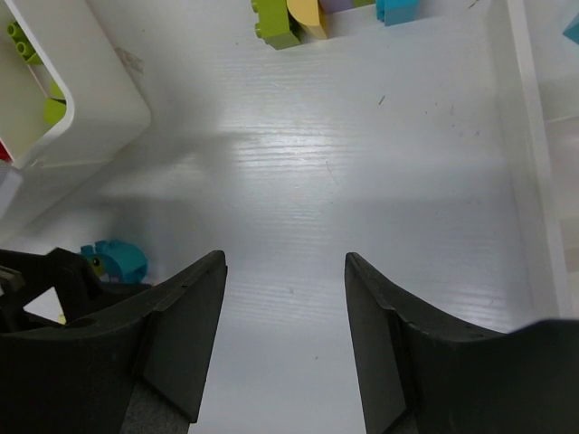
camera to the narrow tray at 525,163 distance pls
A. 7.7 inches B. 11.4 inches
A
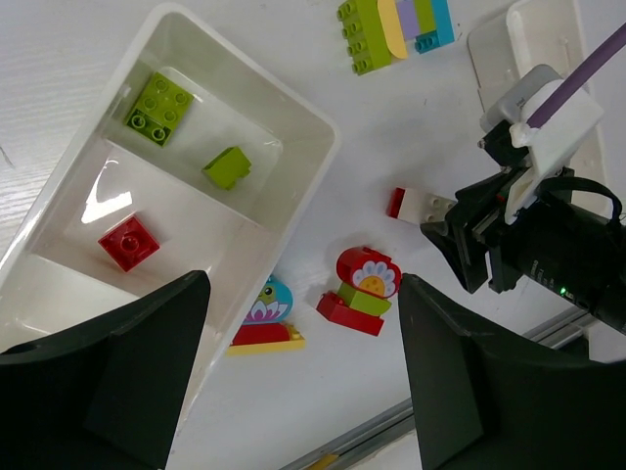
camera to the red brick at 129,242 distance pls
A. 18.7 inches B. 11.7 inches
B
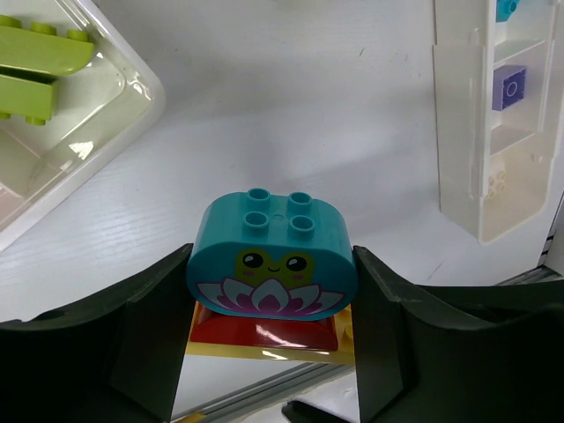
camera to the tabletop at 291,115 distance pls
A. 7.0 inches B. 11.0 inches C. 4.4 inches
B
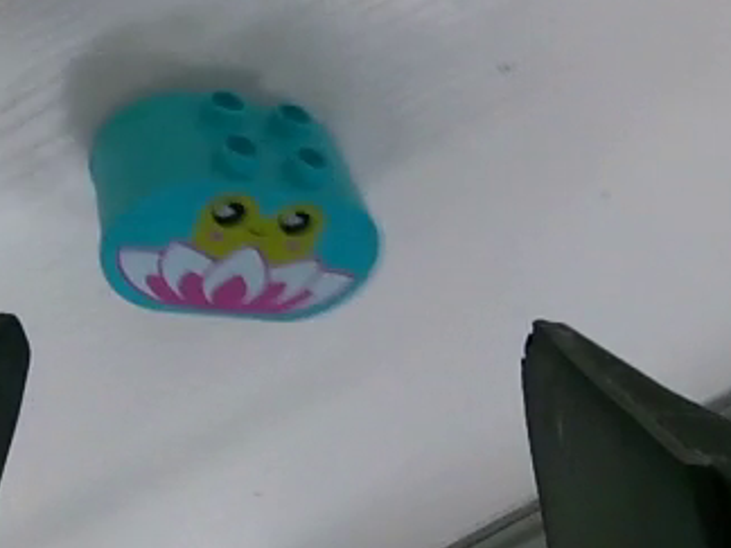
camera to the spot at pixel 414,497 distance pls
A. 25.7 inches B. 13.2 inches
B
